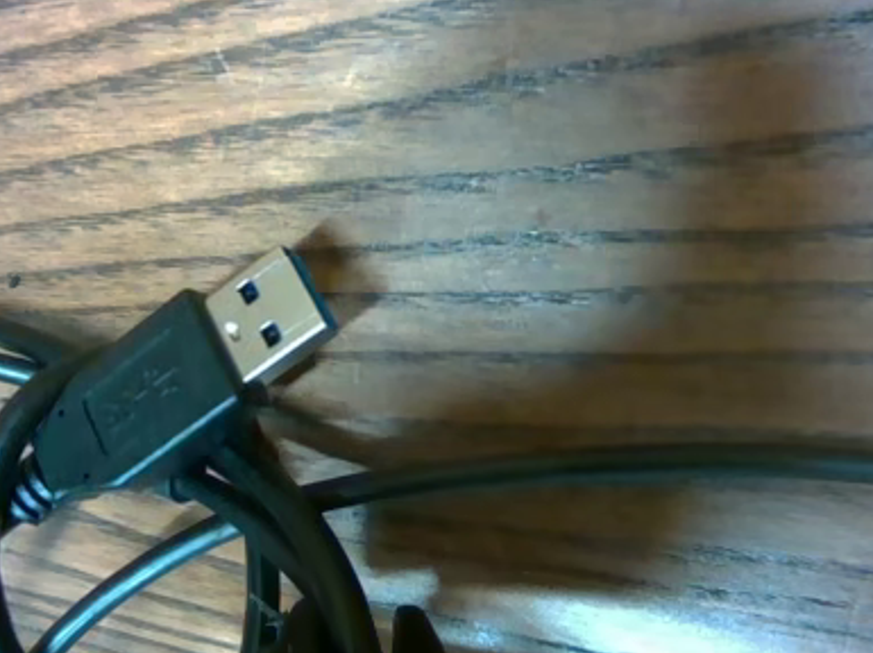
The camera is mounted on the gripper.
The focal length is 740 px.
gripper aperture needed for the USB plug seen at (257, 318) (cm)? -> 1.7
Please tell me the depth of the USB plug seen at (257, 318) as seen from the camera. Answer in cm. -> 8.4
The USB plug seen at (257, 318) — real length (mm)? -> 41
